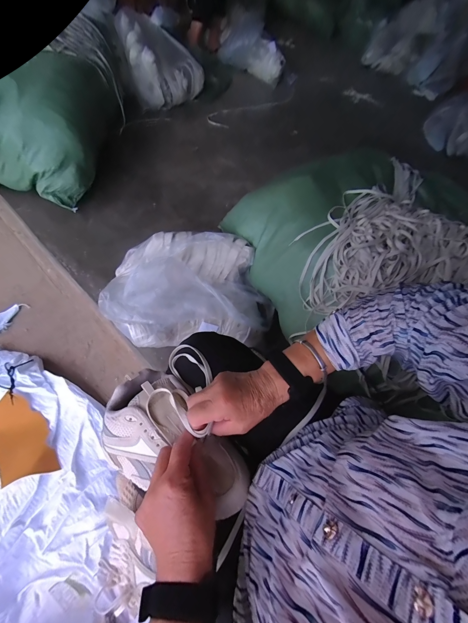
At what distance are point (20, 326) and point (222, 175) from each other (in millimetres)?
1098

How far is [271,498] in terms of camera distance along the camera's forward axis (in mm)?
309

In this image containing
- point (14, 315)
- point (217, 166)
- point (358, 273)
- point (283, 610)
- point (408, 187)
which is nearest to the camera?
point (283, 610)

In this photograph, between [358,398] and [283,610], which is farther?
[358,398]

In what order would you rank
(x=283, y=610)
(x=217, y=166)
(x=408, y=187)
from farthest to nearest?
(x=217, y=166)
(x=408, y=187)
(x=283, y=610)

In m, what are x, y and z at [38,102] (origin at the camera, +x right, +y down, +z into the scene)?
(-0.610, -0.653, 0.783)

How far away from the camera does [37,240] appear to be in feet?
3.142

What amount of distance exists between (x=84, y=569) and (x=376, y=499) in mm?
690

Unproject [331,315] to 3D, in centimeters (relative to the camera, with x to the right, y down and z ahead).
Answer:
(12.9, 0.5, 33.2)

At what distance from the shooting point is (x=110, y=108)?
1.170m

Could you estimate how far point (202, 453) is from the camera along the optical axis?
1.053 ft

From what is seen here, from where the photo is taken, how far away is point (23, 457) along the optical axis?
610mm

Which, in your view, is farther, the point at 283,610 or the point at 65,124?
the point at 65,124

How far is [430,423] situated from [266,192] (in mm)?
741

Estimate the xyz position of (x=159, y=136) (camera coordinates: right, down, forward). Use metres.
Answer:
(-0.418, -0.983, 1.410)

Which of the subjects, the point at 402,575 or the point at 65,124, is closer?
the point at 402,575

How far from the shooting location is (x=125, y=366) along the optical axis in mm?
786

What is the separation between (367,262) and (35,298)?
40.51 inches

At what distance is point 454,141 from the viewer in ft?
6.191

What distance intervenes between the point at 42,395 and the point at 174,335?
390mm

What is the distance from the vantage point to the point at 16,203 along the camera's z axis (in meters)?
1.036

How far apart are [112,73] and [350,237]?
1.344 m

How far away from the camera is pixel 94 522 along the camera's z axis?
0.580 meters
